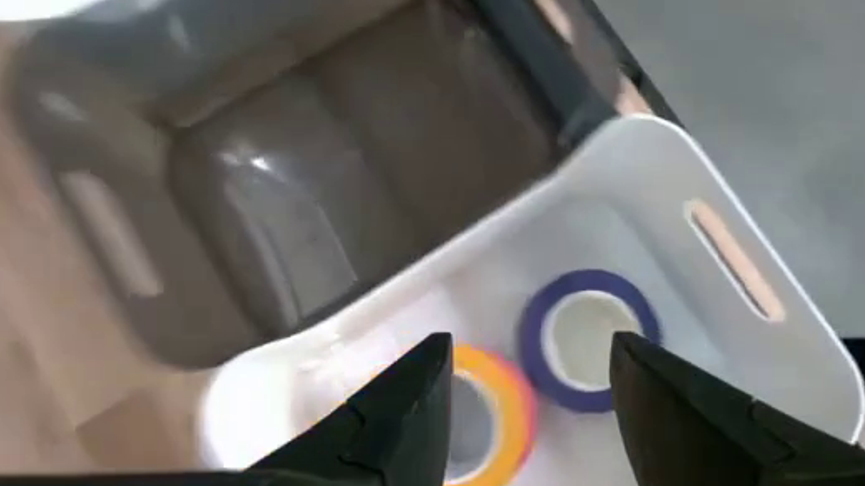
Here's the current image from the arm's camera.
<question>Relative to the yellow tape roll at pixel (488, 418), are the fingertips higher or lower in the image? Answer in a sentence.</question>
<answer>The fingertips are higher in the image.</answer>
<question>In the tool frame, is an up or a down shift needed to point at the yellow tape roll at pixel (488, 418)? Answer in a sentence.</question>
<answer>In the tool frame, the vertical direction toward the yellow tape roll at pixel (488, 418) is down.</answer>
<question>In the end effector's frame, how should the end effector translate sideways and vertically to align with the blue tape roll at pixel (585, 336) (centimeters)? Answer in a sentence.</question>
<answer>Aligning the claw with the blue tape roll at pixel (585, 336) in the tool frame takes 3.2 centimeters right and 5.7 centimeters down.</answer>
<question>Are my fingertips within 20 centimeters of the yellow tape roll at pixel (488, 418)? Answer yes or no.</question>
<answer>yes</answer>
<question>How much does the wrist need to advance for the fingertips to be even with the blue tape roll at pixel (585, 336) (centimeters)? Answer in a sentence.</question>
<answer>Measured along the approach axis, the fingertips are short of the blue tape roll at pixel (585, 336) by 11.2 centimeters.</answer>
